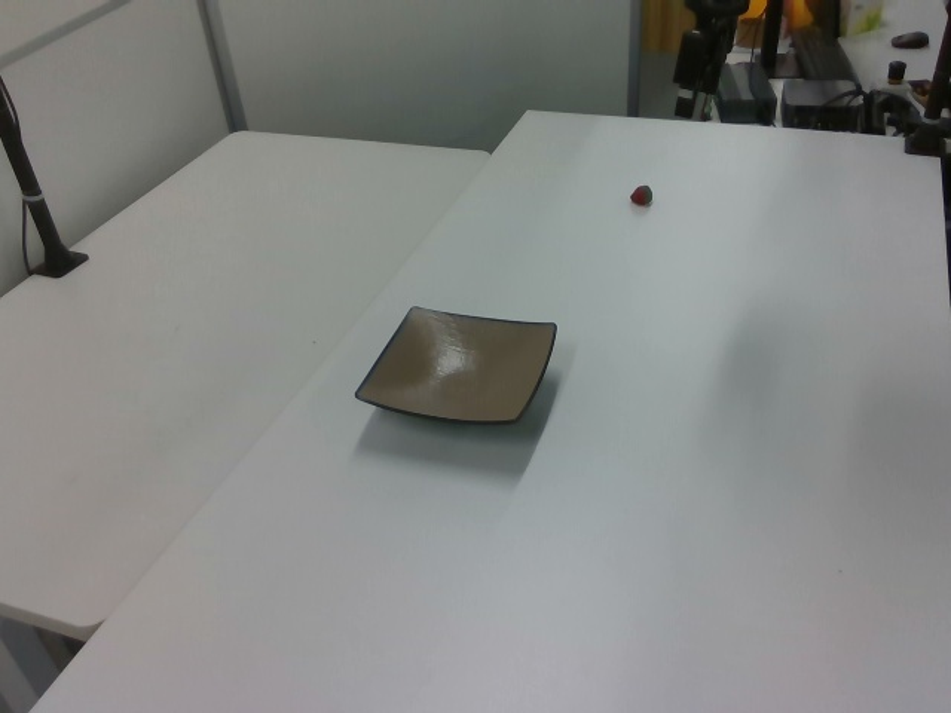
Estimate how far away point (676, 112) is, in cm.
108.3
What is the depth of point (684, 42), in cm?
102.1
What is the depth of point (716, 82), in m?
1.140
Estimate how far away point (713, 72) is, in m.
1.135
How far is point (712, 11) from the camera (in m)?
1.019
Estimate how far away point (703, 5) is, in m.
1.020
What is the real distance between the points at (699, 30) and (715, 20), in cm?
2.1
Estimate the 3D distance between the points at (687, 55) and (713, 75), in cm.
12.7
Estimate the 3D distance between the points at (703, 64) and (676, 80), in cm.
4.0
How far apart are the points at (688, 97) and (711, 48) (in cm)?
5.9
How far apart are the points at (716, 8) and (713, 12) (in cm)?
0.6
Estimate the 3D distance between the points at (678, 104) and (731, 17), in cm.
11.1
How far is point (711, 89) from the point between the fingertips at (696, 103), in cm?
4.4
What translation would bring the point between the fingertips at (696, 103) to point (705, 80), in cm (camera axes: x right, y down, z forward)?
1.7, -3.5, 2.4
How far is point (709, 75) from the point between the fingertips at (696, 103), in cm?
4.9
